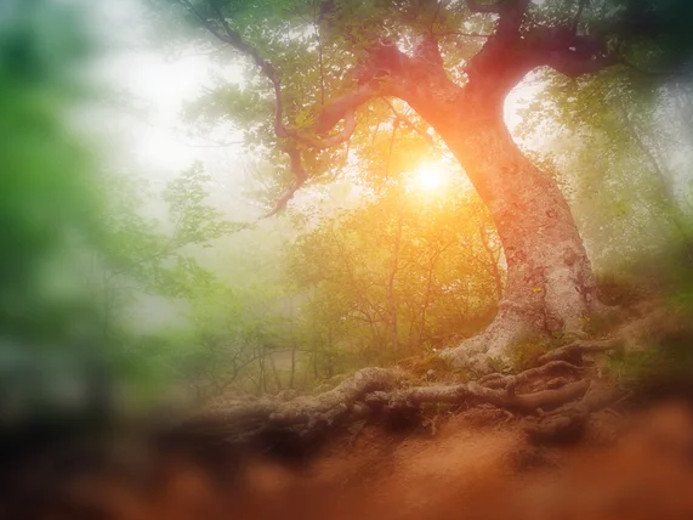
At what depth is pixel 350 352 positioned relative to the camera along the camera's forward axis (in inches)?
410

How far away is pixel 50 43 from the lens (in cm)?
385

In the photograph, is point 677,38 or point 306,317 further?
point 306,317

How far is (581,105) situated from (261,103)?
691cm

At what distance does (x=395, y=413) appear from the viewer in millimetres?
3923

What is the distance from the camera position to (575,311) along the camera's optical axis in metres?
5.42

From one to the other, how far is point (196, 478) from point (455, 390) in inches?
96.8

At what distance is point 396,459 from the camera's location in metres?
3.50

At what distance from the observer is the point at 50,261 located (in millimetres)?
3510

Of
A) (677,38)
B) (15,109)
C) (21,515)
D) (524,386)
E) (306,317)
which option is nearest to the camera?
(21,515)

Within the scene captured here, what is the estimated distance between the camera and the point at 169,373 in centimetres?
746

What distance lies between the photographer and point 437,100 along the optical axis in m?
7.13

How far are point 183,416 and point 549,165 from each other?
30.9 feet

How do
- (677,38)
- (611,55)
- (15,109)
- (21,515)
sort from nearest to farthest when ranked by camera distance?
(21,515), (15,109), (677,38), (611,55)

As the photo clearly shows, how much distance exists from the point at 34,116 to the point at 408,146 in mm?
8049

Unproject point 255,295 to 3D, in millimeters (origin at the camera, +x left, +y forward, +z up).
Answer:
(2788, 12250, -1096)

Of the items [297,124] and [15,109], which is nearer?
[15,109]

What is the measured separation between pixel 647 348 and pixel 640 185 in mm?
12394

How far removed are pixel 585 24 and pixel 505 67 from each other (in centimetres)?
133

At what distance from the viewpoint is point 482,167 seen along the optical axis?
6.58 meters

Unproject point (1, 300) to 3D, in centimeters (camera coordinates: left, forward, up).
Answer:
(267, 312, -32)

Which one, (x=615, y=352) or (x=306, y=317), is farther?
(x=306, y=317)

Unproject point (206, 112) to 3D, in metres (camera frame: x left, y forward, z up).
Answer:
(3.03, 8.67, 3.20)
